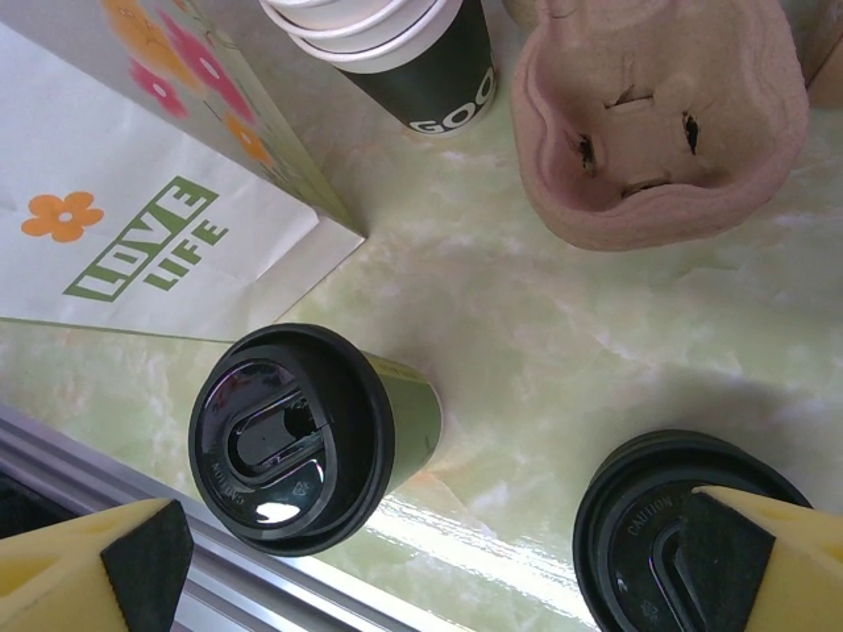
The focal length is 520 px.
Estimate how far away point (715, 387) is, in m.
0.245
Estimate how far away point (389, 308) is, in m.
0.312
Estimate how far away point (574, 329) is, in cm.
27.1
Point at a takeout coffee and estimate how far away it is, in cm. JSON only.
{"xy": [294, 445], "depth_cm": 18.2}
